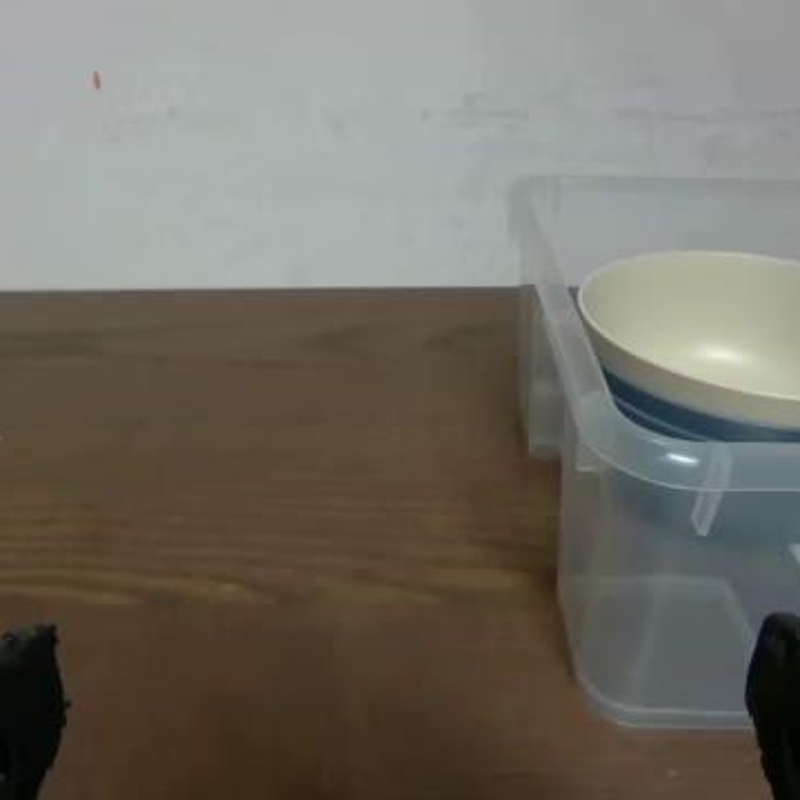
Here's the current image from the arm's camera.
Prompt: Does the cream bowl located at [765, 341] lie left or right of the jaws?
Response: right

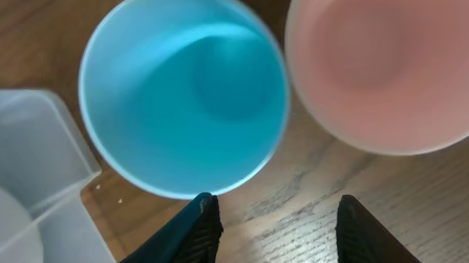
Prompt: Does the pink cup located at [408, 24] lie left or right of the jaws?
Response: right

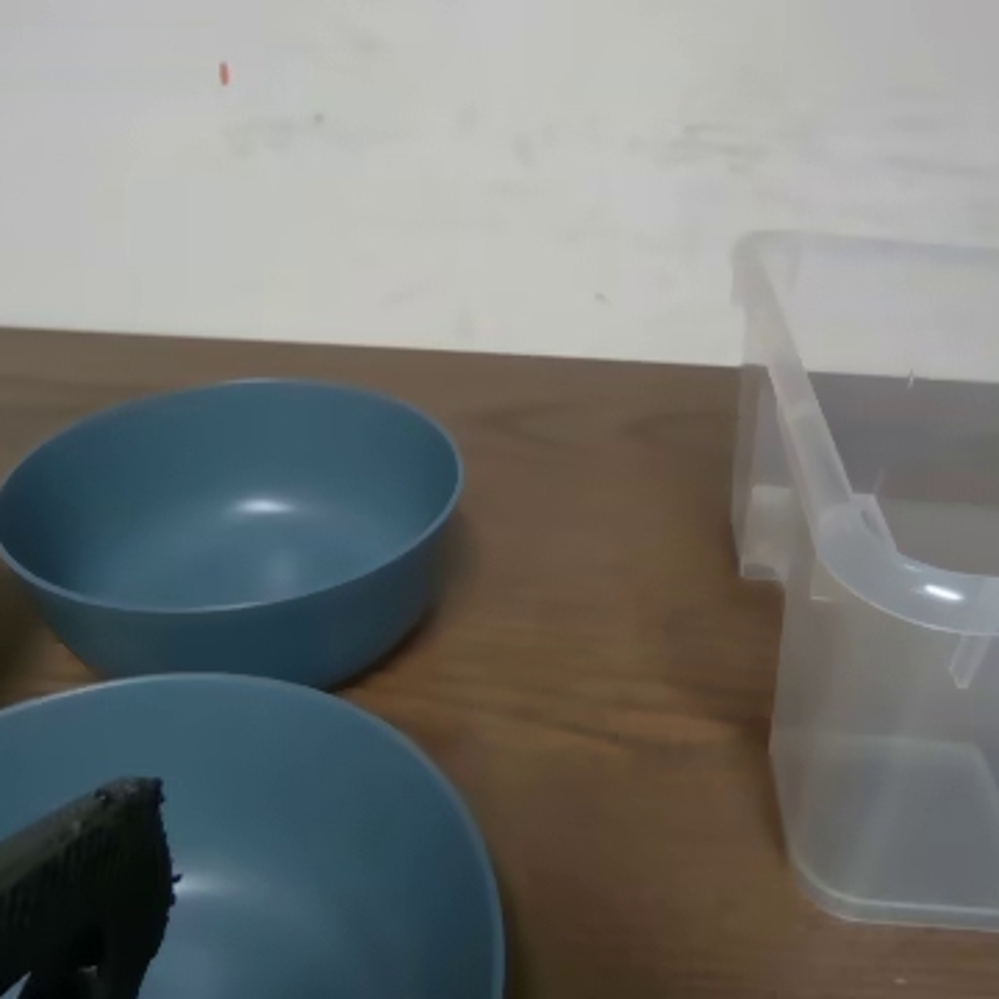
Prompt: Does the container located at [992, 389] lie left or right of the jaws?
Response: right

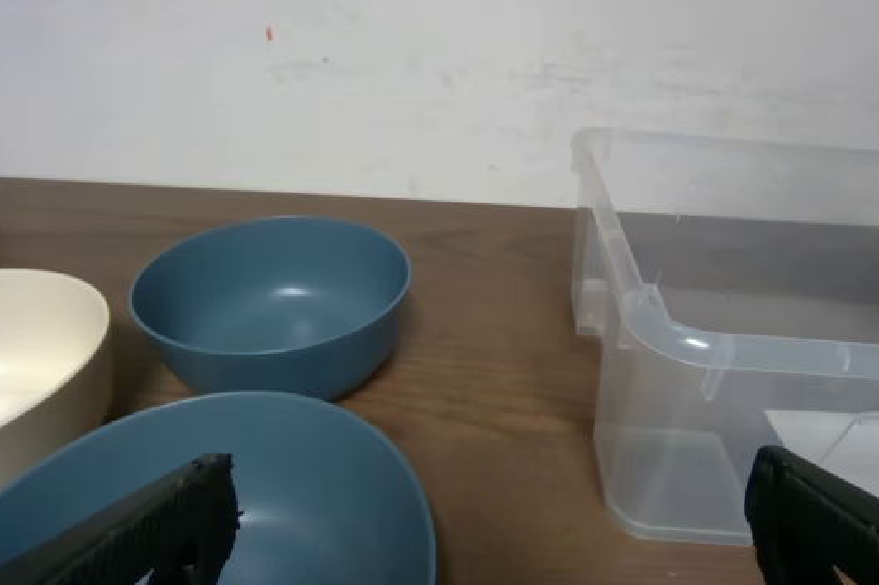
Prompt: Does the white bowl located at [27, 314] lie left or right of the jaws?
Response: left

